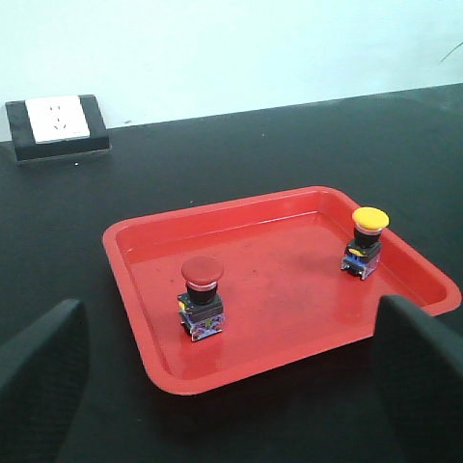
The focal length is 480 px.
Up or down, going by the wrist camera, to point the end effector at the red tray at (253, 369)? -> down
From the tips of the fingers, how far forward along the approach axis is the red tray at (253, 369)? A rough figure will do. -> 9in
